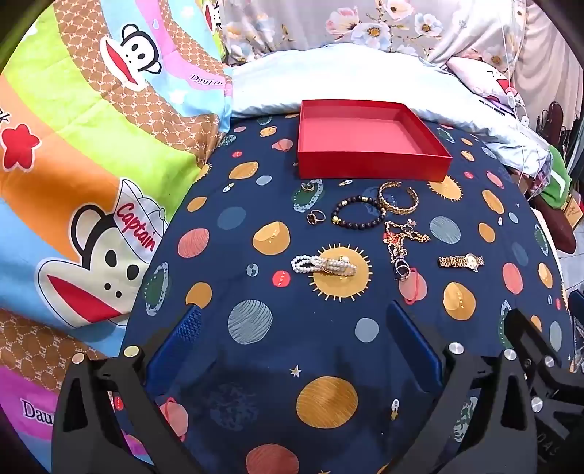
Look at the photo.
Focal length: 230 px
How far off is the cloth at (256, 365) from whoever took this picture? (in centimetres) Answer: The depth is 19 centimetres.
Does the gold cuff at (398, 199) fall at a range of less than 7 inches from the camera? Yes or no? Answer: No.
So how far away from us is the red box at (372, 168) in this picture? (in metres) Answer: Roughly 0.30 metres.
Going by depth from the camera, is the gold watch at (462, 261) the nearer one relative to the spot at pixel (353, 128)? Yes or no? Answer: Yes.
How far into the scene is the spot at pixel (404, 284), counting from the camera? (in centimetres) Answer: It's roughly 22 centimetres from the lens.
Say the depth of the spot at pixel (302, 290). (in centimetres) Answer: I'd say 23 centimetres.
